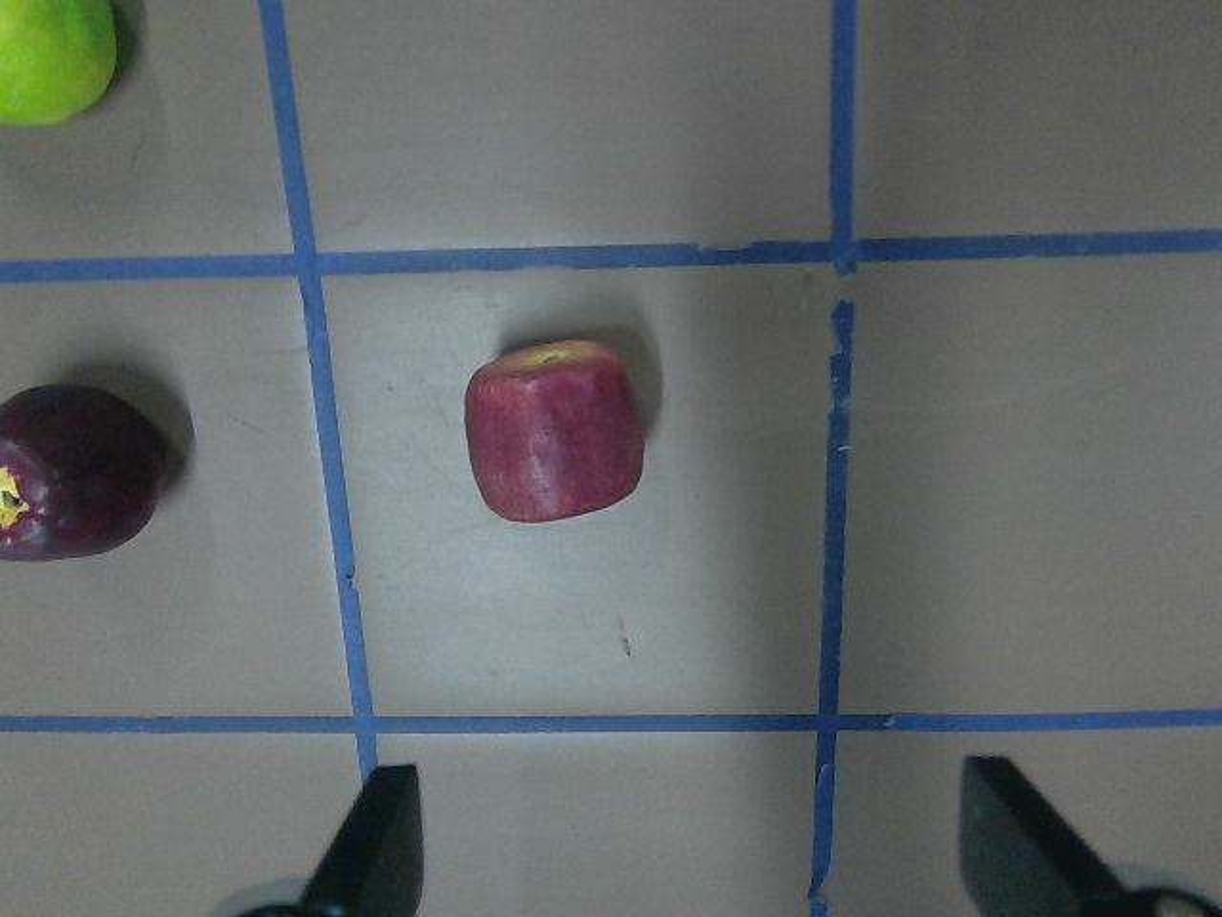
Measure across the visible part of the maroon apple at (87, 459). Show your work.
Real size ≈ 7.4 cm
Edges: (87, 386), (87, 554)
Apparent size = 554 - 386 = 168 px
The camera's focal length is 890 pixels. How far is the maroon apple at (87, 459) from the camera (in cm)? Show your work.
Depth = focal length × real size / apparent size = 890 × 7.4 / 168 = 39.2 cm
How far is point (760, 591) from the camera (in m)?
0.436
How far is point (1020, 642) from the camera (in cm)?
44.0
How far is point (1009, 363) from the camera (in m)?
0.400
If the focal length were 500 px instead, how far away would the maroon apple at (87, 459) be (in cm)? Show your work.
Depth = focal length × real size / apparent size = 500 × 7.4 / 168 = 22.0 cm
